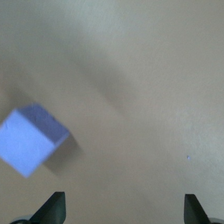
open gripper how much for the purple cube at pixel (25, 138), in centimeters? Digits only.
6.5
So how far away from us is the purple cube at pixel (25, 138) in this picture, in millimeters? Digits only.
237
